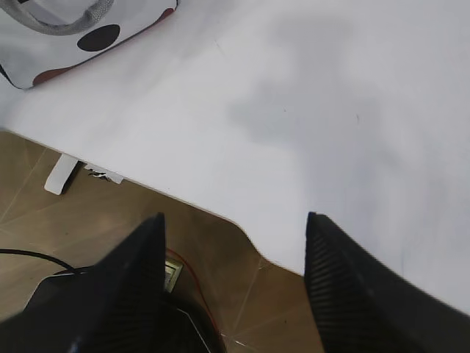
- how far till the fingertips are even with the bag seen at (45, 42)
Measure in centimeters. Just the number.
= 33.1
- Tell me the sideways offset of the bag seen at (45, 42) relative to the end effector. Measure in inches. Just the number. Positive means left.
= 8.0
